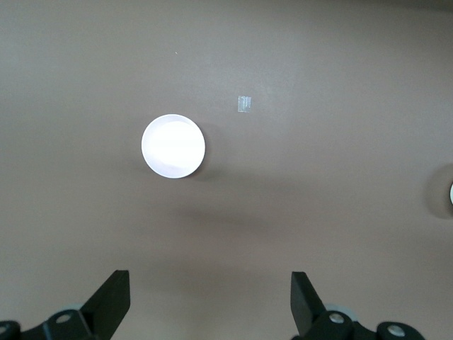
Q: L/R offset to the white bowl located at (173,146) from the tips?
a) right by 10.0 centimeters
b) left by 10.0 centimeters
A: b
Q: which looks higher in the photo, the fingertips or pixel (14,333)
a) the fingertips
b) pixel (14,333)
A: a
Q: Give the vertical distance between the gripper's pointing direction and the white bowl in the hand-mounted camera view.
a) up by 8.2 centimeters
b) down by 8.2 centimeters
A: a
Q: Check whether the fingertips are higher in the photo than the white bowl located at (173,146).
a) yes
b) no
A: b
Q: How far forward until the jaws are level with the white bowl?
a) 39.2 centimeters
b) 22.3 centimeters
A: a
